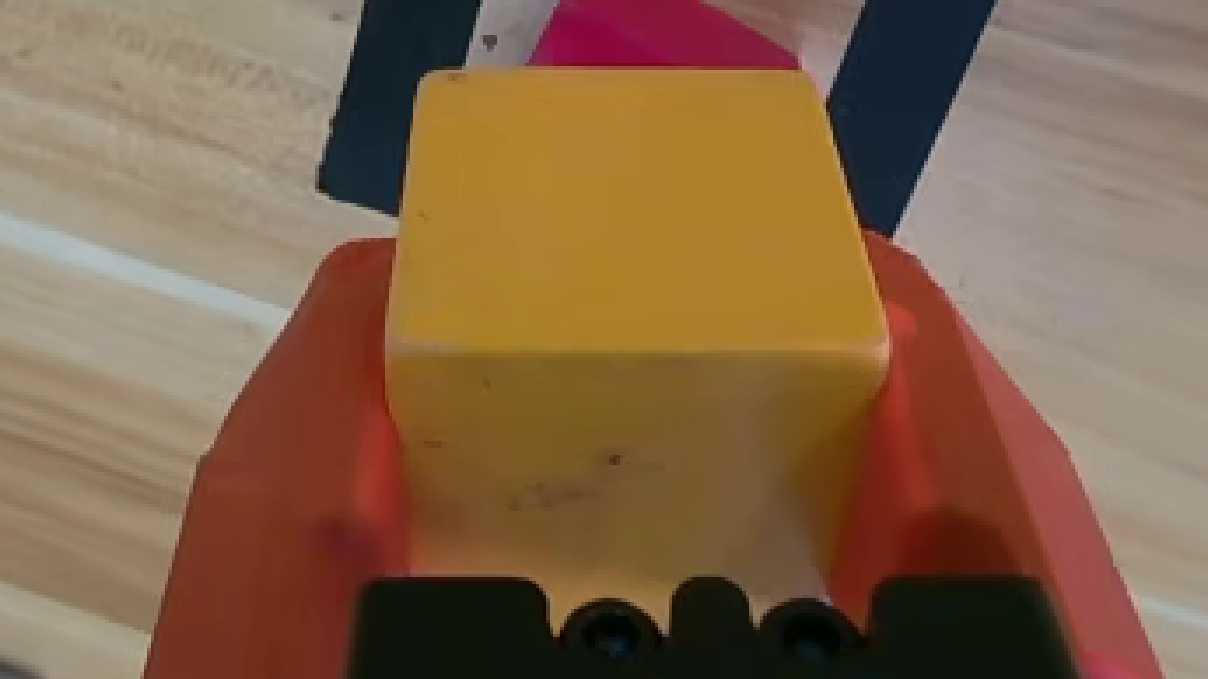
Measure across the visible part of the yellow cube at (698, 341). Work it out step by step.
Actual span ≈ 4.2 cm
Endpoints: (386, 341), (884, 341)
Span in the image = 884 − 386 = 498 px
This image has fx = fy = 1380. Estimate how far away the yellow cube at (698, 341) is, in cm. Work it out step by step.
Depth = focal length × actual span / span in the image = 1380 × 4.2 / 498 = 11.6 cm
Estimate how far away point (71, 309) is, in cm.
27.6
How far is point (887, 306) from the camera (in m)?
0.127
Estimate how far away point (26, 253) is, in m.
0.273
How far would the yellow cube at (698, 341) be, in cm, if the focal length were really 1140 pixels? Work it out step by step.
Depth = focal length × actual span / span in the image = 1140 × 4.2 / 498 = 9.6 cm
